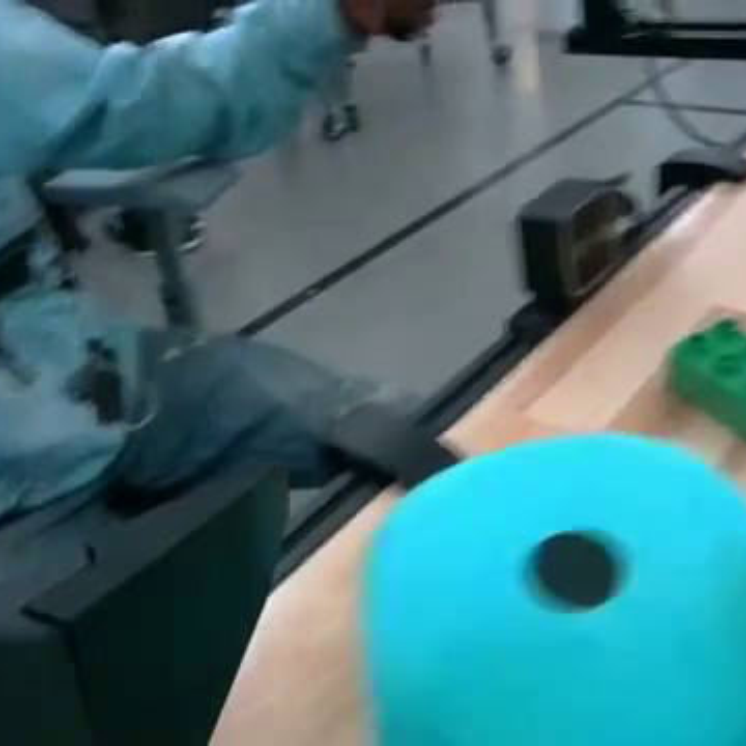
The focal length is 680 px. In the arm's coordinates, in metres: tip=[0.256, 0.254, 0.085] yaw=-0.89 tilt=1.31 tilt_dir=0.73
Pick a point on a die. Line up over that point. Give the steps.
Die: at (581, 585)
Spot straight below the gripper: (550, 570)
Error right in the picture ≈ 0.005 m
Error up in the picture ≈ -0.004 m
Picture right, in the arm's axes = (cos(yaw), sin(yaw)) = (cos(-0.89), sin(-0.89)) = (0.629, -0.777)
Picture up, in the arm's axes = (-sin(yaw), cos(yaw)) = (0.777, 0.629)
Move = error right * picture right + error up * picture up = 0.005 * (0.629, -0.777) + (-0.004) * (0.777, 0.629) = (0.000, -0.006) m
New position = tip + move = (0.256, 0.254) + (0.000, -0.006) = (0.256, 0.248) m
Length of the move = sqrt(0.000^2 + (-0.006)^2) = 0.006 m
Lined up before the move (within 0.02 m)? 0.006 < 0.02, so yes
